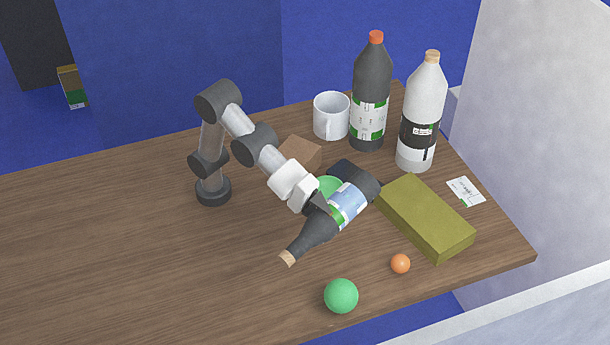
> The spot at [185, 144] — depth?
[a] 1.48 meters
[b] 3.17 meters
[a]
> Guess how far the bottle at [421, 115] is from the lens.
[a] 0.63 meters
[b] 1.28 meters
[b]
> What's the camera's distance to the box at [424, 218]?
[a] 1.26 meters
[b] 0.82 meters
[a]
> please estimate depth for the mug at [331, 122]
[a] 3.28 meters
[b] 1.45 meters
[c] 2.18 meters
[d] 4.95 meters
[b]
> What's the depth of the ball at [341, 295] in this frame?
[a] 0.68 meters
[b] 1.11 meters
[b]
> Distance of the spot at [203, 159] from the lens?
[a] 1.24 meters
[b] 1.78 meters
[a]
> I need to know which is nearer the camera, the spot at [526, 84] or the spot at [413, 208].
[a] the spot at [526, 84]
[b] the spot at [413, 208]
[b]
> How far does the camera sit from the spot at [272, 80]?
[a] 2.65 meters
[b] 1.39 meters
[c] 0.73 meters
[a]
